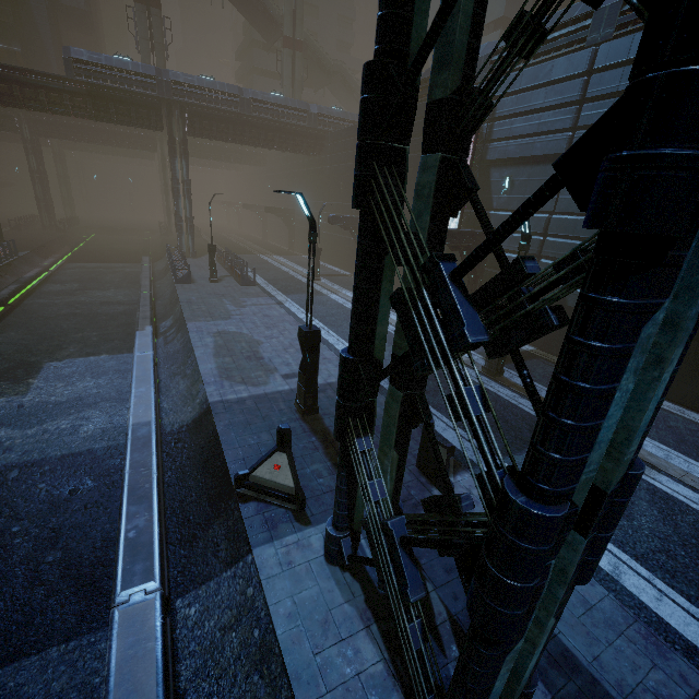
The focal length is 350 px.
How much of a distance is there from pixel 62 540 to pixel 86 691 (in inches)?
119

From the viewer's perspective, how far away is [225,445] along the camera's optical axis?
8.27 metres

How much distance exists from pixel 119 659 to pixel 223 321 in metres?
13.4

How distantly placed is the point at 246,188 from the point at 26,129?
1194 inches

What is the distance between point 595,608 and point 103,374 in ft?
50.8

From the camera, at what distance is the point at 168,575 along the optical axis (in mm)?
6387

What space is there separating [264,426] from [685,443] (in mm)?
11865

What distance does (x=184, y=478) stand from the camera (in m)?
8.38

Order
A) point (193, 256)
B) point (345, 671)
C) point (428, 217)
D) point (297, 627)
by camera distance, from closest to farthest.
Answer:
point (428, 217), point (345, 671), point (297, 627), point (193, 256)

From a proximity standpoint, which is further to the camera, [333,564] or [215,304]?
[215,304]

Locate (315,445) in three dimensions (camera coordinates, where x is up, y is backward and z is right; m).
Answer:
(-2.34, -8.55, -0.84)

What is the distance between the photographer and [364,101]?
3396mm

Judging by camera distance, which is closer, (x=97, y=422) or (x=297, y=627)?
(x=297, y=627)

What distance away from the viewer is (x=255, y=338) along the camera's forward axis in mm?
14891

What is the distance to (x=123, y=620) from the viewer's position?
16.5 feet

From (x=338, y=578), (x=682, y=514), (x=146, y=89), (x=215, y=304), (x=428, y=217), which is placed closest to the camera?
(x=428, y=217)

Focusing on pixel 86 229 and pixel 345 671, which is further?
pixel 86 229

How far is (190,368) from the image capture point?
12.7 m

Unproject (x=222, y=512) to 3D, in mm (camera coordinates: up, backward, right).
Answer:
(-3294, -7051, -2567)

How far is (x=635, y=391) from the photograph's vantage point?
2.44 meters

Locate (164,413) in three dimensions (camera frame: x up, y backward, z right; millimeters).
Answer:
(-2012, -11008, -5831)

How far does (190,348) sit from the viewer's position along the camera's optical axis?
1377cm

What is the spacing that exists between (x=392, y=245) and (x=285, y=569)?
5.22 meters
